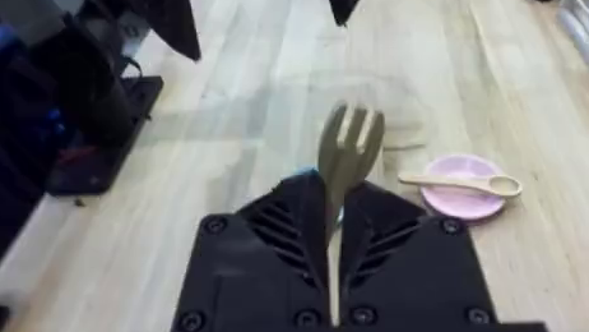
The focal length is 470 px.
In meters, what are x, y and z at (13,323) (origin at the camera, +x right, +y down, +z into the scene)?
(-0.233, 0.131, 0.411)

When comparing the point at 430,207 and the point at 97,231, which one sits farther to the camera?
the point at 97,231

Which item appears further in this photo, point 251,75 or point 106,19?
point 251,75

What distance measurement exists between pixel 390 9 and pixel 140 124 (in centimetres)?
39.7

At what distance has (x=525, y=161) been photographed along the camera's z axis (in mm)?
446

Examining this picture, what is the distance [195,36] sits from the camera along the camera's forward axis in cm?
31.2

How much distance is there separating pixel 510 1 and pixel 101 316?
653 millimetres

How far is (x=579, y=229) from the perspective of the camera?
38.5cm

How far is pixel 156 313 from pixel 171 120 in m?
0.253

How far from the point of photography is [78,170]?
510 millimetres

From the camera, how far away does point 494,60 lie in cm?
56.6

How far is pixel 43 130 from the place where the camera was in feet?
4.518

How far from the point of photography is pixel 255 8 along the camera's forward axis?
0.751 meters

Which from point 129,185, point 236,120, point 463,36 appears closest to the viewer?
point 129,185

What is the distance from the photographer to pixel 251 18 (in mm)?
732

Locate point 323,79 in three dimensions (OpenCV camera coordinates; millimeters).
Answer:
(37, -110, 590)

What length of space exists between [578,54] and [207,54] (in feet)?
1.610

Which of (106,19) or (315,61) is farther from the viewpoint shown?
(315,61)

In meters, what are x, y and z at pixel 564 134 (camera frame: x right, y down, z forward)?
(0.279, -0.032, 0.462)

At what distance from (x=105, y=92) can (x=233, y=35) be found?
267 mm

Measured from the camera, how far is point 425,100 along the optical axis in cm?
53.3

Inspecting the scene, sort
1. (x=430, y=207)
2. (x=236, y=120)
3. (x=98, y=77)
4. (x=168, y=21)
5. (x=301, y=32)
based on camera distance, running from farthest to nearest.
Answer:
(x=301, y=32)
(x=236, y=120)
(x=98, y=77)
(x=430, y=207)
(x=168, y=21)

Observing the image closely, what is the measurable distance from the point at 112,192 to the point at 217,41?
295 mm
